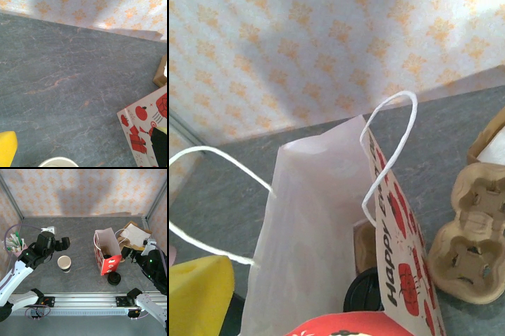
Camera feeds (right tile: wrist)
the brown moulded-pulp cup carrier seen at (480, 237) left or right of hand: right
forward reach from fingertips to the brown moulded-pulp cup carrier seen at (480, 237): 244mm
